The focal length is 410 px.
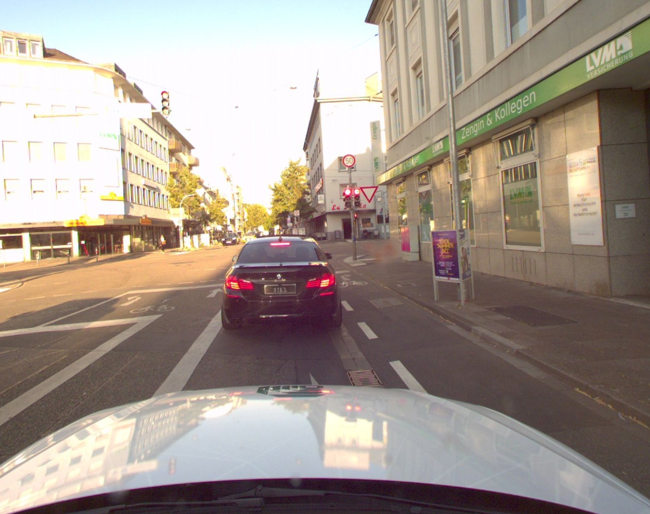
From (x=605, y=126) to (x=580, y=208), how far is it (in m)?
1.33

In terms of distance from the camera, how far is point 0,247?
29849 millimetres

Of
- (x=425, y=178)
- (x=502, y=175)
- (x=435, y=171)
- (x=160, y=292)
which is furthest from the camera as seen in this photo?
(x=425, y=178)

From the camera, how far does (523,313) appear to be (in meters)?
6.21

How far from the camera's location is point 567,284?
7.87m

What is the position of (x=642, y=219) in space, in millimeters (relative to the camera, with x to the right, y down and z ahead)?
(4921, -606, 6915)

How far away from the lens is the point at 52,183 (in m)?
31.2

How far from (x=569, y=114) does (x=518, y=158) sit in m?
1.64

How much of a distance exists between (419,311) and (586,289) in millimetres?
2830

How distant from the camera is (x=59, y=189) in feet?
104

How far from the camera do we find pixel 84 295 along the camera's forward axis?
10693 millimetres

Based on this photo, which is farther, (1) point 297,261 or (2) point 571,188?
(2) point 571,188

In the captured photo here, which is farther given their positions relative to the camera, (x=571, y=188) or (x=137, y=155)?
(x=137, y=155)

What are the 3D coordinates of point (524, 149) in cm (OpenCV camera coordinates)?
(454, -247, 976)

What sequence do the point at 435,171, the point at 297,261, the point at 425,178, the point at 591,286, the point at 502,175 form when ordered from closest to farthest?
the point at 297,261, the point at 591,286, the point at 502,175, the point at 435,171, the point at 425,178

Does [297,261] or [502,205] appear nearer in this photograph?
[297,261]

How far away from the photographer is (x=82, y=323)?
6.97 meters

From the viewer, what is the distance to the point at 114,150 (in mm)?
34257

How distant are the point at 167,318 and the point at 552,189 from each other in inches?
297

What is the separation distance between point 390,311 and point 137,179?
128ft

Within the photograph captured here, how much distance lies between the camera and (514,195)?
9.27 m

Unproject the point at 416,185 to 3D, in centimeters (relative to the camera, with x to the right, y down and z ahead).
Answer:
(328, -261, 1525)

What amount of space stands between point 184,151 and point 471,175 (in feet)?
191
